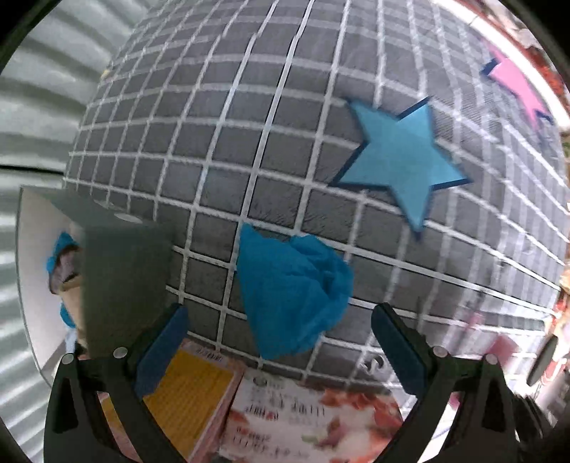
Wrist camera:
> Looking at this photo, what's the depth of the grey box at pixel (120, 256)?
11.1 centimetres
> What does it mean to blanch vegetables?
Boil them briefly, then cool them in ice water.
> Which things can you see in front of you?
Star-patterned grid fabric, a crumpled blue cloth, an open box, a flowery printed item and your dark gripper fingers.
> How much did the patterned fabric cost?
Can't tell from a photo.
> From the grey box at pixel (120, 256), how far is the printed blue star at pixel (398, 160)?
21.1 centimetres
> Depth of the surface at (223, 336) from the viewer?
17.7 centimetres
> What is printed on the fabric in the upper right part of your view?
A blue star.
